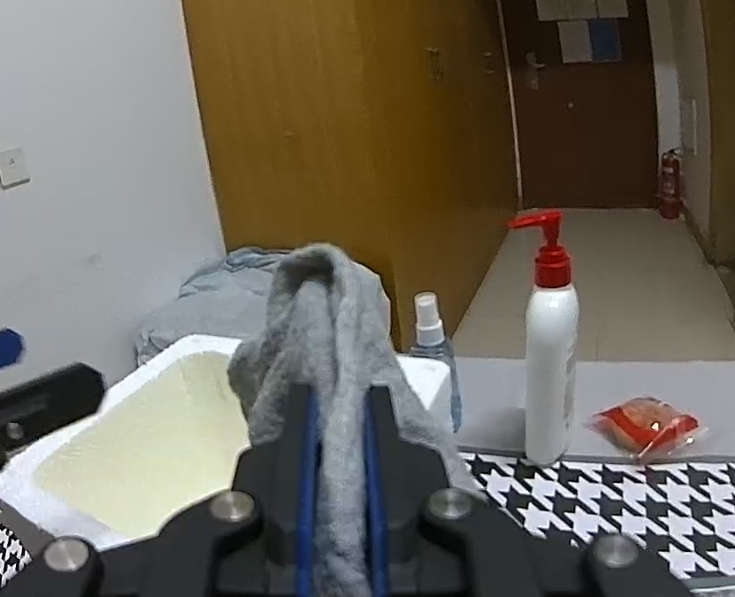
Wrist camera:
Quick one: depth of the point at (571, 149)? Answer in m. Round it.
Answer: The point at (571, 149) sits about 3.55 m away.
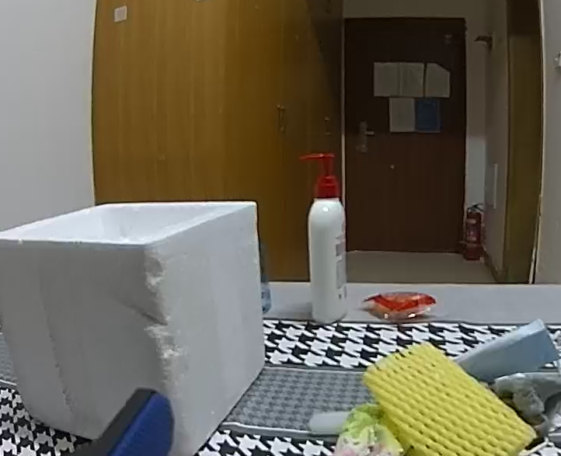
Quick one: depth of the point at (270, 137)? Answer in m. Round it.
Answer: The point at (270, 137) sits about 2.16 m away.
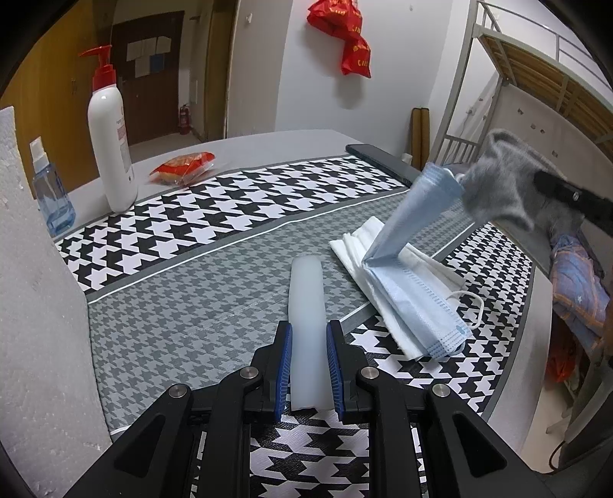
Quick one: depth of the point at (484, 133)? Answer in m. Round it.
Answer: The point at (484, 133) sits about 1.38 m away.
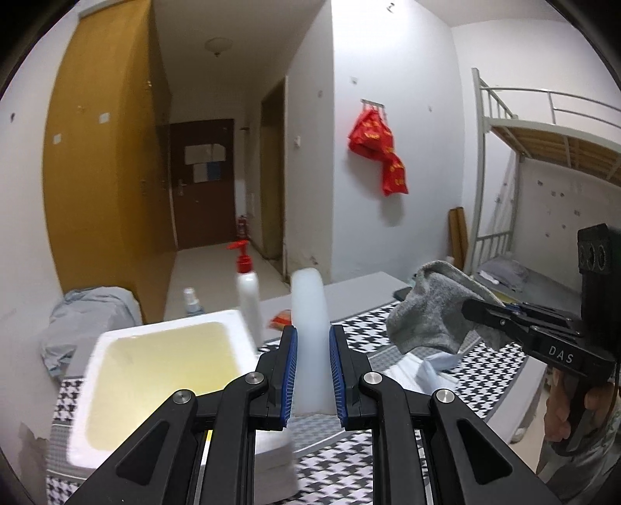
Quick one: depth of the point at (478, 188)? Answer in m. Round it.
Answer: The point at (478, 188) sits about 1.11 m away.
